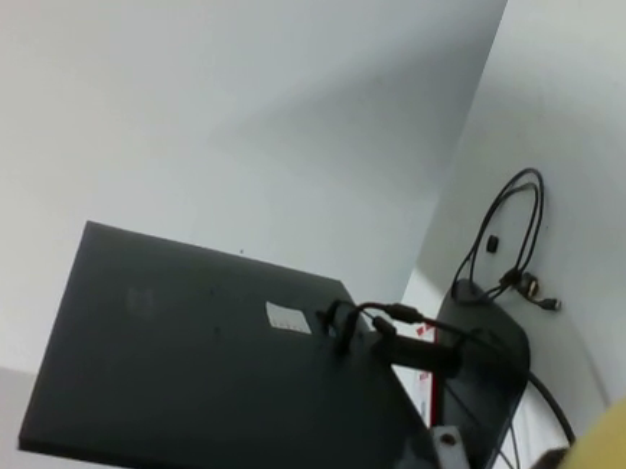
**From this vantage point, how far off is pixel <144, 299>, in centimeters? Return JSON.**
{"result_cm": 84.3}

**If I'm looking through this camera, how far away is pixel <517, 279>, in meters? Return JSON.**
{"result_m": 0.859}

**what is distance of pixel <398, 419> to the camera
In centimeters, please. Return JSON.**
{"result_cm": 71.7}

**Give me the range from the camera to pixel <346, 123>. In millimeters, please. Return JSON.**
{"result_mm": 1258}

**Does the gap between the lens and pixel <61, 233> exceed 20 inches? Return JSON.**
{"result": true}

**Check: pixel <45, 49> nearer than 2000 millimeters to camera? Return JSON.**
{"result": true}

